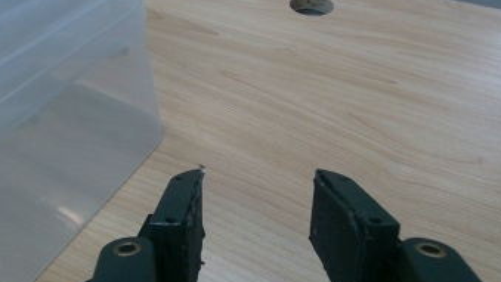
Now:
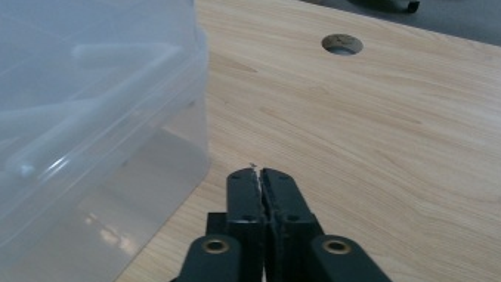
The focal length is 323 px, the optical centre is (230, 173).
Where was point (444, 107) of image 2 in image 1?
[420, 66]
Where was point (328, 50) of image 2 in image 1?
[296, 11]
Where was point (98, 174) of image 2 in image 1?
out of view
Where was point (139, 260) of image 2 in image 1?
[77, 242]
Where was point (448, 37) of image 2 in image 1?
out of view
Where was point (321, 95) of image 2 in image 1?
[288, 57]
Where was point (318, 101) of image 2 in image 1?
[285, 63]
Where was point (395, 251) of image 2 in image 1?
hidden
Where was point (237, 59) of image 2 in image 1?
[197, 22]
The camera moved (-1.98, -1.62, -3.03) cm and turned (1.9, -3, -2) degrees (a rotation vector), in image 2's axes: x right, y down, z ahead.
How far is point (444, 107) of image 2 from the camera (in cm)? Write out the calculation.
In image 1: (420, 66)
Lens distortion: small
Without the rotation = (420, 66) rotated by (-1.9, 3, 2) degrees = (445, 82)
Parallax in y = 82 - 107 = -25 px
Pixels from centre = 82 - 173 = -91 px
Depth = (focal length * move down - pixels from centre * move ahead) / parallax = (323 * (-1.62) - (-91) * (-3.03)) / (-25) = (-523.26 - 275.73) / (-25) = -798.99 / (-25) = 32.0 cm
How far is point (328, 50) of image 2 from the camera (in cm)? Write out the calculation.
In image 1: (296, 11)
Lens distortion: small
Without the rotation = (296, 11) rotated by (-1.9, 3, 2) degrees = (318, 25)
Parallax in y = 25 - 50 = -25 px
Pixels from centre = 25 - 173 = -148 px
Depth = (focal length * move down - pixels from centre * move ahead) / parallax = (323 * (-1.62) - (-148) * (-3.03)) / (-25) = (-523.26 - 448.44) / (-25) = -971.7 / (-25) = 38.9 cm
